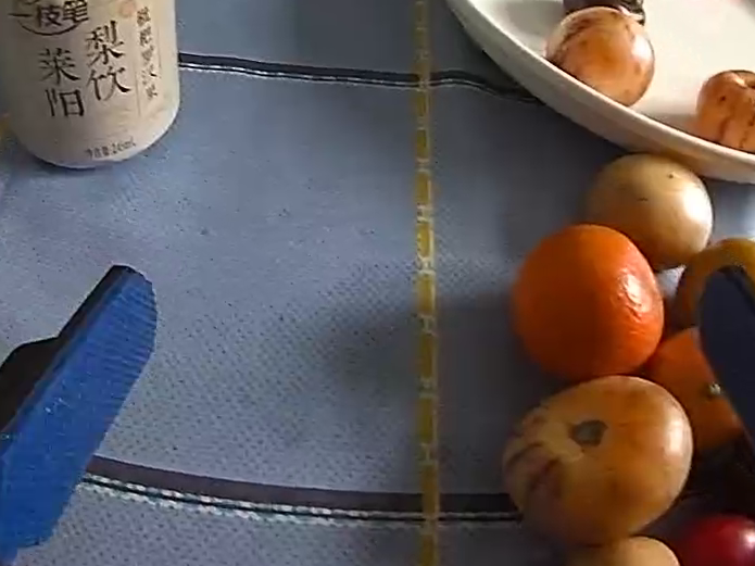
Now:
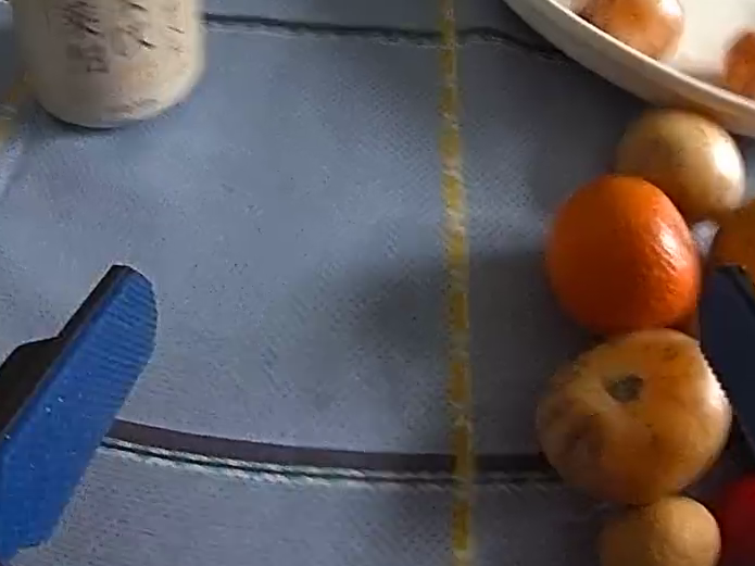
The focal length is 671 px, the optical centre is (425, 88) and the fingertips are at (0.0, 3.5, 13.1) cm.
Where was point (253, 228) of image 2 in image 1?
[228, 271]
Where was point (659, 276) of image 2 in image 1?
[623, 323]
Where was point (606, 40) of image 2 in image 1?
[577, 86]
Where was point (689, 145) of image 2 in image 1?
[658, 191]
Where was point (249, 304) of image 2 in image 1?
[222, 345]
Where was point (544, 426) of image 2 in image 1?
[509, 468]
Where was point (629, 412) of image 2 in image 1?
[590, 456]
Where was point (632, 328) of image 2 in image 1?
[596, 375]
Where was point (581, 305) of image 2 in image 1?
[546, 352]
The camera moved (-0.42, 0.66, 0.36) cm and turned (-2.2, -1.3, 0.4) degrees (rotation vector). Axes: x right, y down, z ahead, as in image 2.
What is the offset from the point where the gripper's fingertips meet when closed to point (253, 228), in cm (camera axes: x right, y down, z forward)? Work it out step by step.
In image 1: (228, 271)
Lens distortion: too large to triangulate
Depth by eye ≈ 19.1 cm
Right of the camera ≈ -5.1 cm
Down from the camera ≈ 4.2 cm
Offset = (right, down, depth) - fingertips = (-5.1, 4.2, 19.1) - (0.0, 3.5, 13.1) = (-5.1, 0.7, 6.0) cm
If I closed now, would that point be between the fingertips? no
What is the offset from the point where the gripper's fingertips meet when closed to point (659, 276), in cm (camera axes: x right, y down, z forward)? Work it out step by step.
In image 1: (623, 323)
Lens distortion: too large to triangulate
Depth by eye ≈ 15.9 cm
Right of the camera ≈ 6.0 cm
Down from the camera ≈ 4.8 cm
Offset = (right, down, depth) - fingertips = (6.0, 4.8, 15.9) - (0.0, 3.5, 13.1) = (6.0, 1.3, 2.8) cm
If I closed now, would that point be between the fingertips? no
